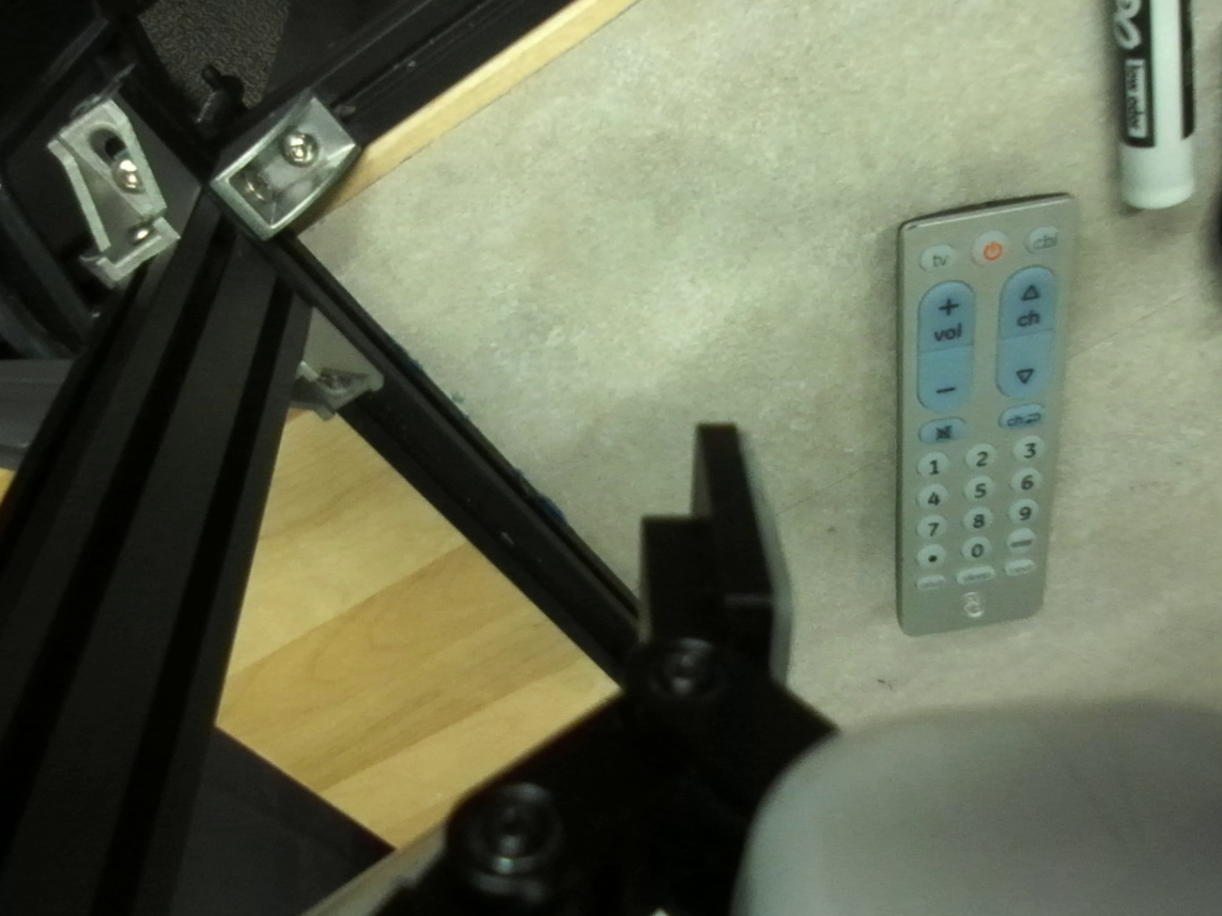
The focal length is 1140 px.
the remote control @ (984, 252) breadth	48 mm
camera-to-white marker @ (1162, 143) distance	295 mm
